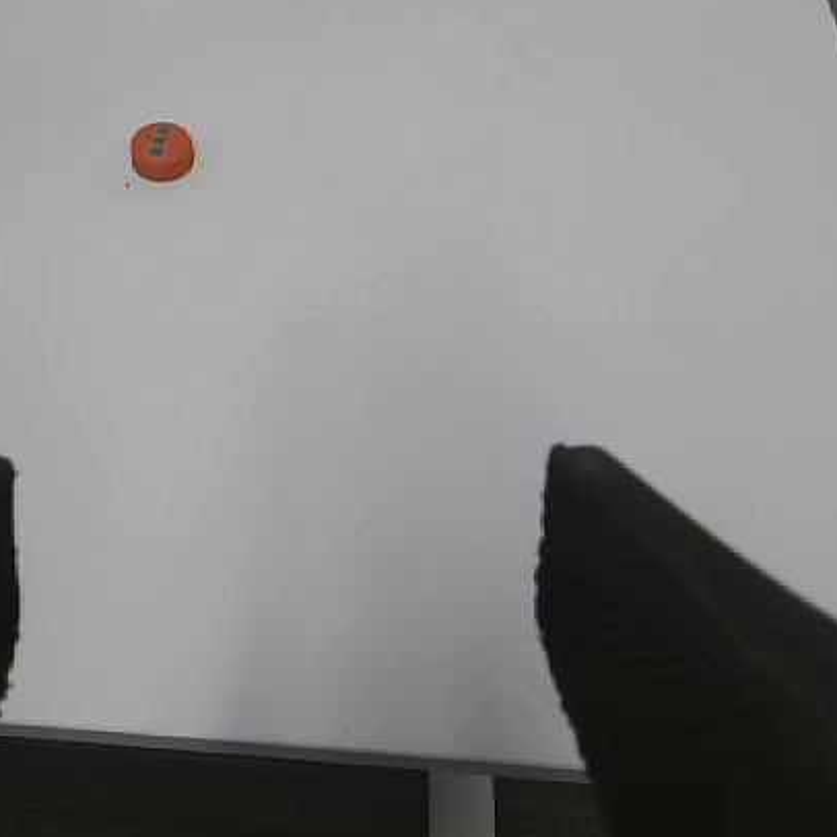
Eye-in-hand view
### Check whether the orange cap at pixel <161, 147> measures more than 60 mm from side to side. Return a boolean.
False

### Let me know the depth of the orange cap at pixel <161, 147>. Use millimeters. Roughly is fine.
About 473 mm

